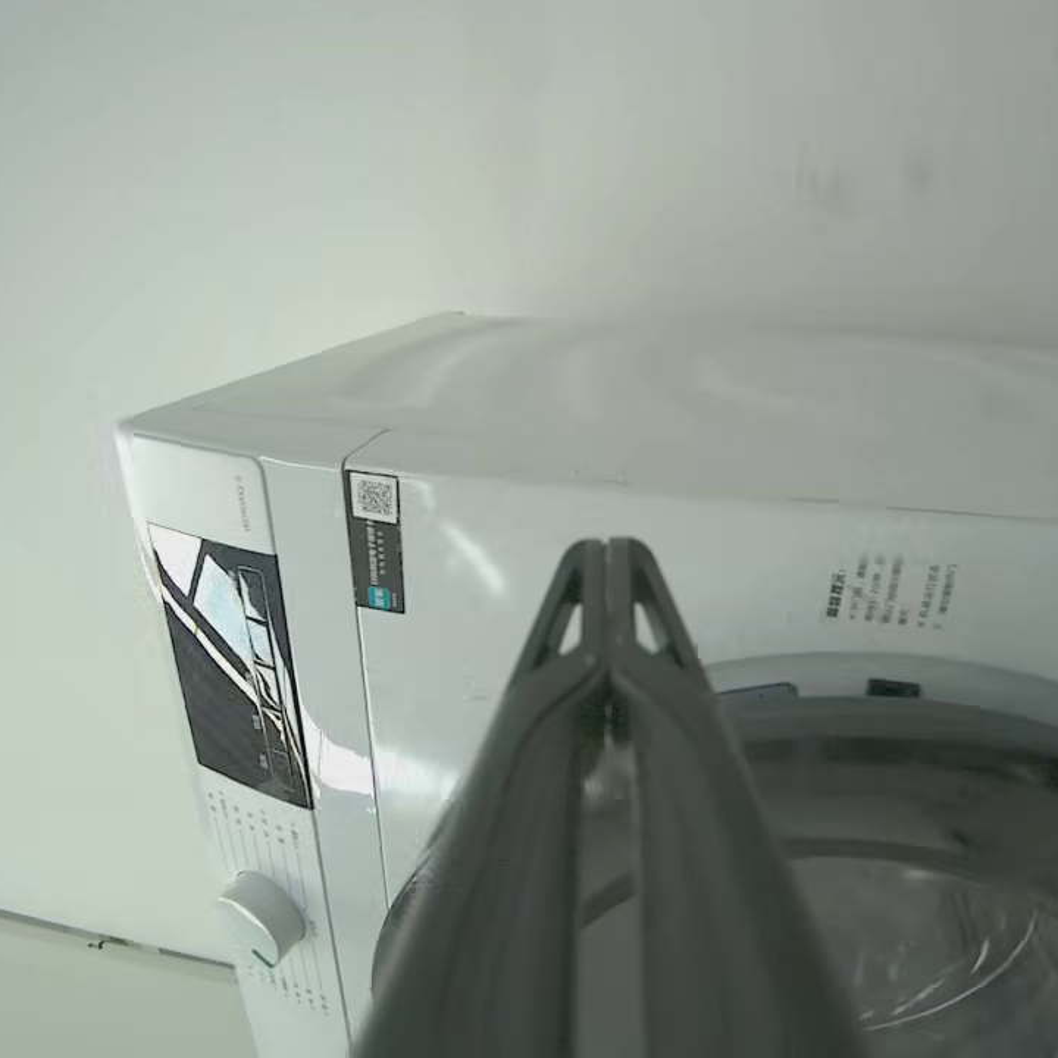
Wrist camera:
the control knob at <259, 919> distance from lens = 424 millimetres
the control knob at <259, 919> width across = 52 millimetres
